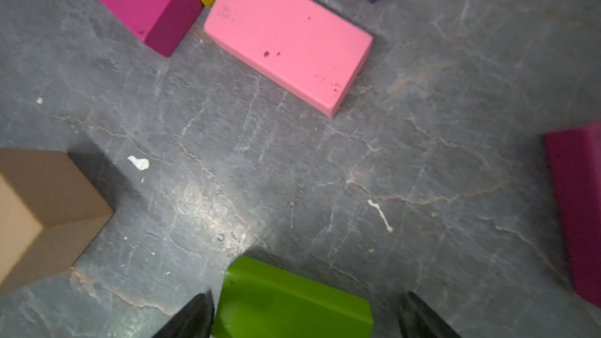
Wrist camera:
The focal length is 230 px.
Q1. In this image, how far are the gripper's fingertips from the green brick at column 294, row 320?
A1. I estimate 9 mm.

